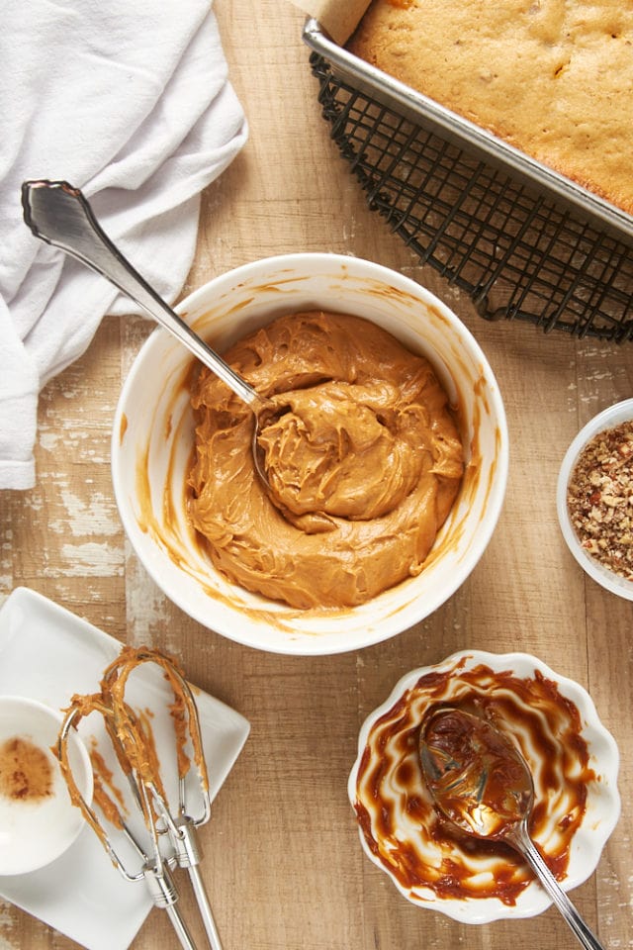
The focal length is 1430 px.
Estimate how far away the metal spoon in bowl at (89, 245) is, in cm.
58.1
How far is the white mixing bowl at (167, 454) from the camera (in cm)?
63.1
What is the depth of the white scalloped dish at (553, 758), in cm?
66.9
